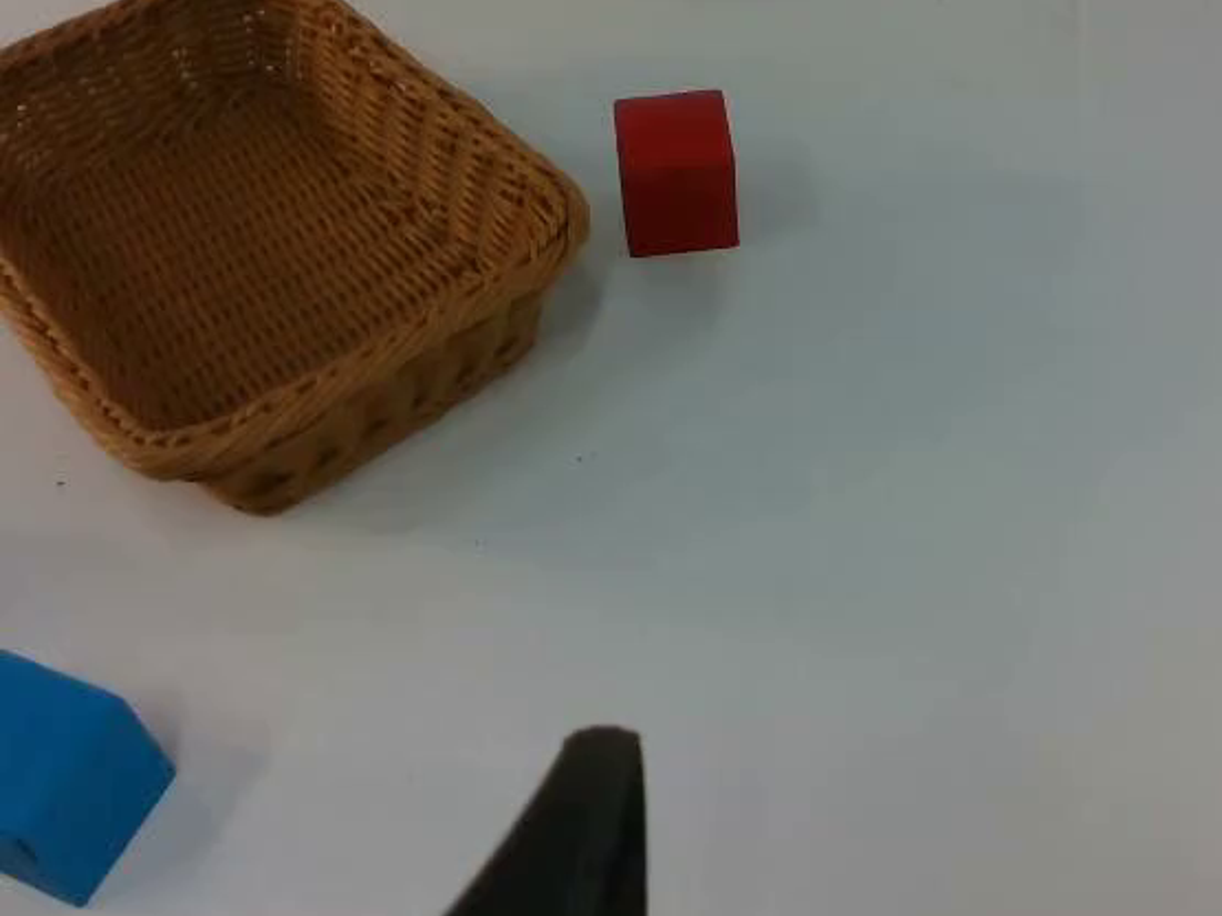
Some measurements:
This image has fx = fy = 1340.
From the camera's view, does putting your hand on the left side of the red cube at <672, 172> and pushing move the red cube at <672, 172> toward the blue cube at <69, 773>?
no

In a mirrored copy of the camera image, which side of the blue cube at <69, 773> would the red cube at <672, 172> appear on: right or left?
left

Sweeping your gaze down the frame from its upper edge, which would you notice first, the blue cube at <69, 773> or the red cube at <672, 172>?
the red cube

Cropping slivers off the image's lower edge, which object is lost sooner, the blue cube at <69, 773> or the red cube at <672, 172>?
the blue cube

